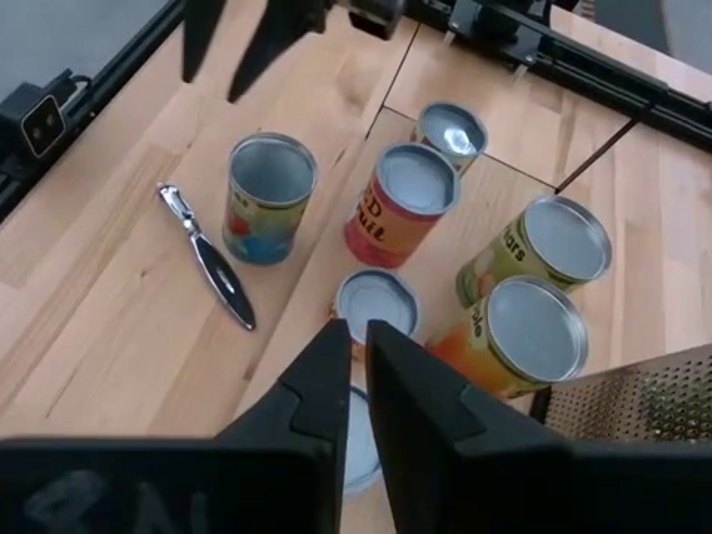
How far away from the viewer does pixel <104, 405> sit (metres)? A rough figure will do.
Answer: about 0.33 m
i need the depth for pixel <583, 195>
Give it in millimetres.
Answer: about 595 mm
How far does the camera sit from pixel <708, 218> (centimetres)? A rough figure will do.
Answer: about 64 cm
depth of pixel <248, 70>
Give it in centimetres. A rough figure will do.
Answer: about 29 cm
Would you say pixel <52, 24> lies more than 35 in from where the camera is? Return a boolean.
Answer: true
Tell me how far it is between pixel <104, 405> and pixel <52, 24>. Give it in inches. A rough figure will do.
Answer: about 72 in
